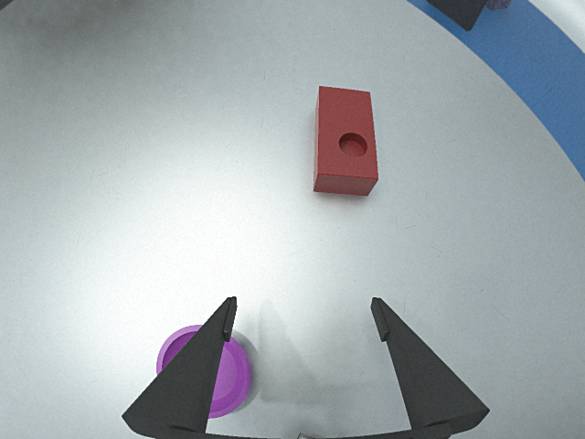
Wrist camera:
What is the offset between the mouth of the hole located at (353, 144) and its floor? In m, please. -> 0.010 m.
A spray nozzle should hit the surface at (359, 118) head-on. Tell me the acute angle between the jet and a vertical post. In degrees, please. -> 0 degrees.
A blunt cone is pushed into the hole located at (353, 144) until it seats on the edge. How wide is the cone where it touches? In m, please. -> 0.021 m.
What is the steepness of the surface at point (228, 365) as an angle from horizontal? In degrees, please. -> 0 degrees.
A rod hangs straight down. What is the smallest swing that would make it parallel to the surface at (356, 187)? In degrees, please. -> 0 degrees.
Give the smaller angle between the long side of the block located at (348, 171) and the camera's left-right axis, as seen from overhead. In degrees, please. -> 87 degrees.
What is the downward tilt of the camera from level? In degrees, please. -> 70 degrees.
